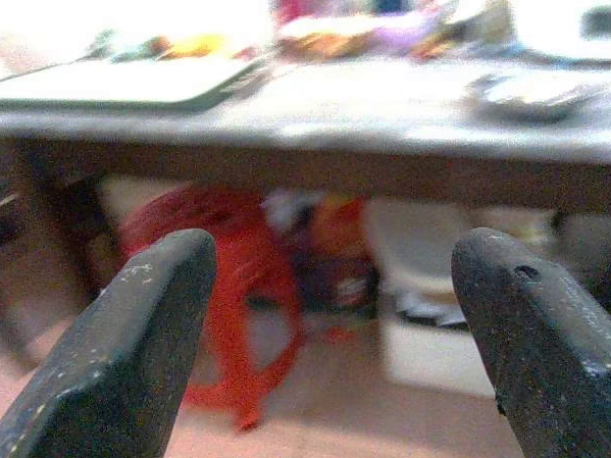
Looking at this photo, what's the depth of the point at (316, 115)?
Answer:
About 481 millimetres.
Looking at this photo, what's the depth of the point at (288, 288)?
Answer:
About 892 millimetres.
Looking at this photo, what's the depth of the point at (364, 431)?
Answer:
About 860 millimetres.
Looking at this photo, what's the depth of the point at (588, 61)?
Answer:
About 656 millimetres.
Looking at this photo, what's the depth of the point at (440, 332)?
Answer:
About 806 millimetres.
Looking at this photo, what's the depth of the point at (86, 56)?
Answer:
About 746 millimetres.
